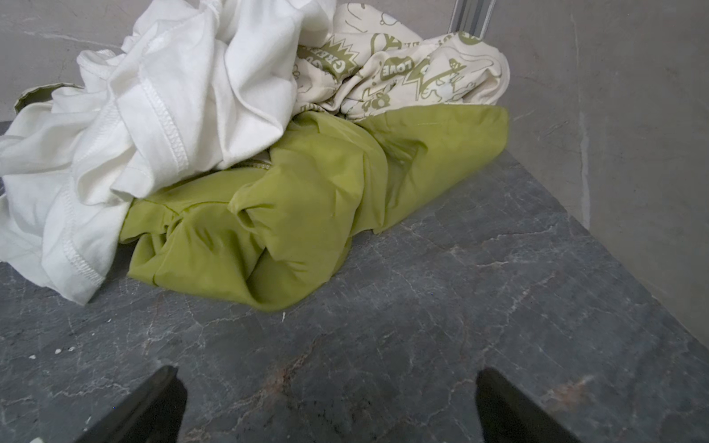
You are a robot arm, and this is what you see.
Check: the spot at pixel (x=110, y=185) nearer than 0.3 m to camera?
Yes
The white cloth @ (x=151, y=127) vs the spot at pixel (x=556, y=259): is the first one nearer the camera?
Yes
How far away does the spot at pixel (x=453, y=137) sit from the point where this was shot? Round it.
About 0.22 m
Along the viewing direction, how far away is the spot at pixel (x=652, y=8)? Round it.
About 0.26 m
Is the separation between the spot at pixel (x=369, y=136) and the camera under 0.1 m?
No
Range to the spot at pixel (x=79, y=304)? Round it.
About 0.18 m
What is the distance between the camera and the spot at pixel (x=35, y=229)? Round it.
About 0.18 m
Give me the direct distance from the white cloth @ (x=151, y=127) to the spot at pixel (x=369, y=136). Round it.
About 0.16 m
